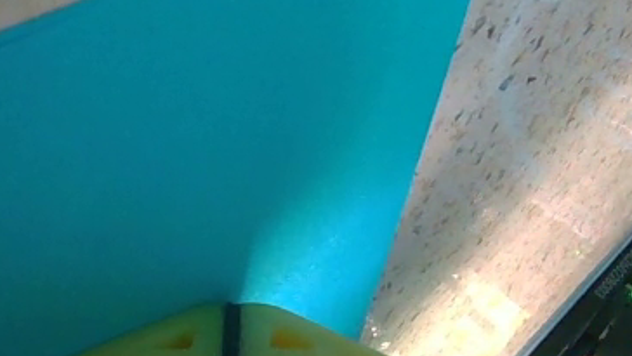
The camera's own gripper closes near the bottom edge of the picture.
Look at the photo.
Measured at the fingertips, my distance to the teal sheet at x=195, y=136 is 0.04 m.
